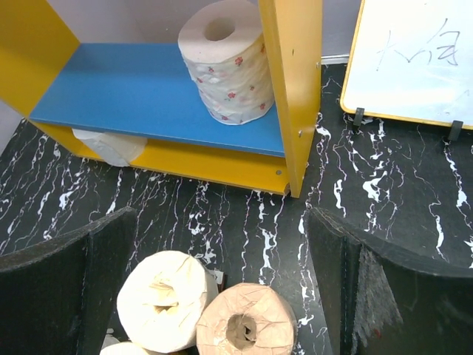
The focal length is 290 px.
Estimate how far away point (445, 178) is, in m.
0.452
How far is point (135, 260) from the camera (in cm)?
51.3
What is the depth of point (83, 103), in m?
0.517
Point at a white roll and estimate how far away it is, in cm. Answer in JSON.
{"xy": [220, 41], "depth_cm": 32.5}
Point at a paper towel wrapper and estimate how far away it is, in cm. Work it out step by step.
Pixel: (248, 319)
Edges: (200, 319), (295, 319)
Span in the image = 295 - 200 = 95 px
Real span ~ 10.8 cm
Distance from the camera = focal length * real span / span in the image = 290 * 10.8 / 95 = 33.0 cm
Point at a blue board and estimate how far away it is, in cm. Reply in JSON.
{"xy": [127, 89], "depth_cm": 50.7}
